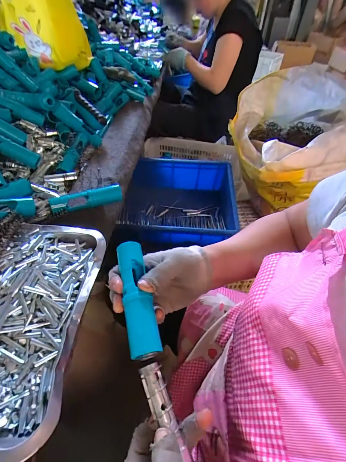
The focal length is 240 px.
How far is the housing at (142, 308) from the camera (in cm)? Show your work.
Endpoints: (129, 241), (146, 357)
Real span ≈ 12.5 cm
Span in pixels = √((146 - 129)² + (357 - 241)²) = 117 px
Depth = focal length · real span / span in pixels = 240 · 12.5 / 117 = 25.6 cm
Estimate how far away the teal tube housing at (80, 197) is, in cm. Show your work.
Endpoints: (50, 207), (122, 191)
Real span ≈ 12.8 cm
Span in pixels = √((122 - 50)² + (207 - 191)²) = 74 px
Depth = focal length · real span / span in pixels = 240 · 12.8 / 74 = 41.5 cm
